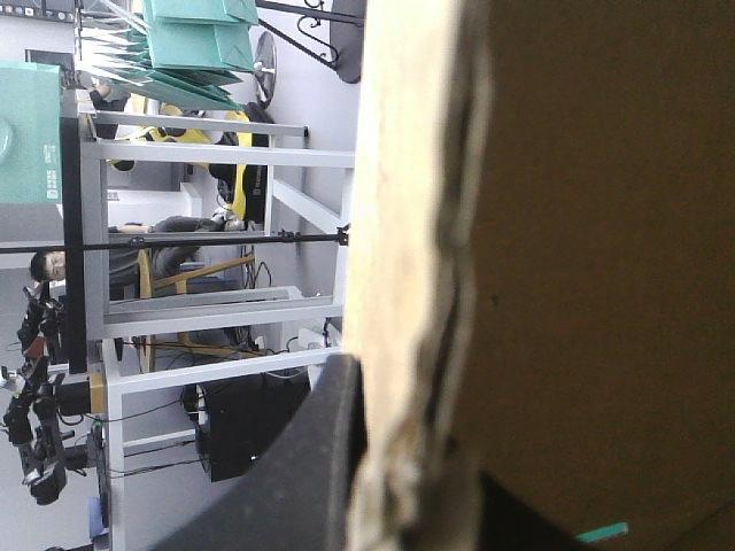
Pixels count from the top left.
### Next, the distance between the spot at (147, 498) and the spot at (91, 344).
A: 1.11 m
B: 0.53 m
A: 1.11 m

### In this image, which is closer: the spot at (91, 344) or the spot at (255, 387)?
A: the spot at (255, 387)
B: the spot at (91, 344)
B: the spot at (91, 344)

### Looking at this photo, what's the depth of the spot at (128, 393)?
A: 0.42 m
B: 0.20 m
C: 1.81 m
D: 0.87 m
C: 1.81 m

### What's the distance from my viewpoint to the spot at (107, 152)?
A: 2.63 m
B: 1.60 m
B: 1.60 m

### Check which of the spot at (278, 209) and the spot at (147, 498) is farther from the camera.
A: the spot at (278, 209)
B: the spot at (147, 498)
A: the spot at (278, 209)

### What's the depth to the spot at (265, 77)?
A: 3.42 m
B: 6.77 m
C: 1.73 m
A: 3.42 m

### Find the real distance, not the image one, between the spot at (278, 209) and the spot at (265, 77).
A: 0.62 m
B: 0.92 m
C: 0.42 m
B: 0.92 m

